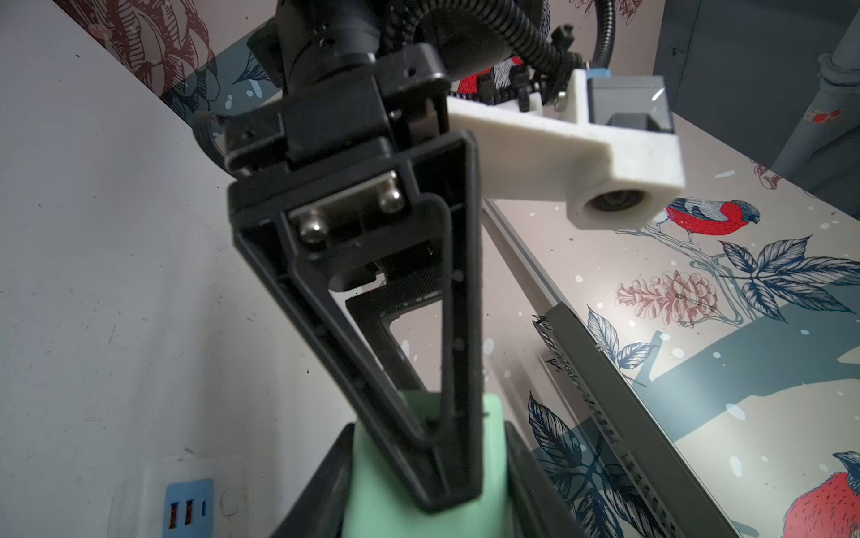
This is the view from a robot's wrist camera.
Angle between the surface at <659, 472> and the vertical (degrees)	17 deg
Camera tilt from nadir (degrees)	85 deg
